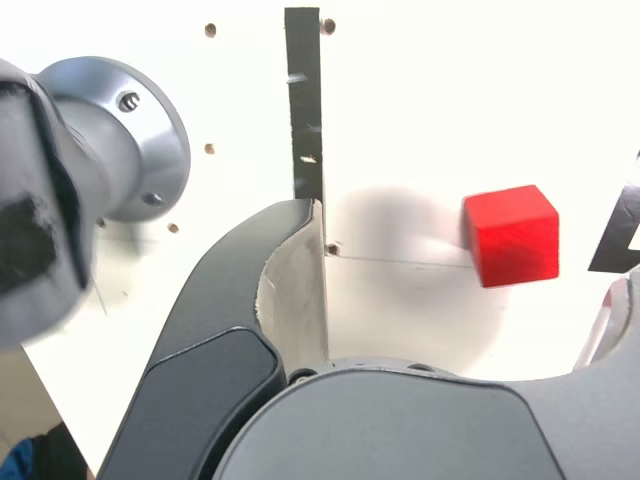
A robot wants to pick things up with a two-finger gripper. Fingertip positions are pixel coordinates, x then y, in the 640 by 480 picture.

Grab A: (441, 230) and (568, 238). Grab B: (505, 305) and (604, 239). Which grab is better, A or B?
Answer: A

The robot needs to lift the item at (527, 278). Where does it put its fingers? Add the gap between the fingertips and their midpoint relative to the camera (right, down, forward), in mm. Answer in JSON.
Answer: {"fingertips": [[448, 237], [564, 216]], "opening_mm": 64, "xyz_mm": [110, -8, 228]}

